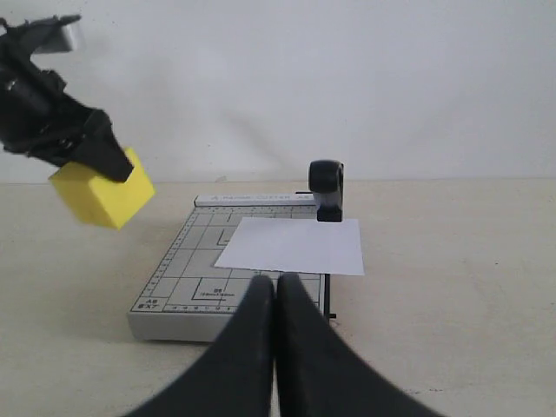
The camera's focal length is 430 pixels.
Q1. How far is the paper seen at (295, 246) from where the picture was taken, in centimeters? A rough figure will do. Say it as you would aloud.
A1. Forty-six centimetres

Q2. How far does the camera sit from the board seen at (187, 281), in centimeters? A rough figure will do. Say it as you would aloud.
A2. Forty-two centimetres

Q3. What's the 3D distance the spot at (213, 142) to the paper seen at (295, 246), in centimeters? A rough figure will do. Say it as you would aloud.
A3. Thirty centimetres

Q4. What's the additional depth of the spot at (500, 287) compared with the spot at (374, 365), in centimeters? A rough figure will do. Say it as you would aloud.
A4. Seven centimetres

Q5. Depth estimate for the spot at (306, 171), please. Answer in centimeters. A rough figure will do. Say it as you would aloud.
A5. Seventy centimetres

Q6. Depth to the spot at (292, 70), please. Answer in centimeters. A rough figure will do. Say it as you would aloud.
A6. Sixty-three centimetres

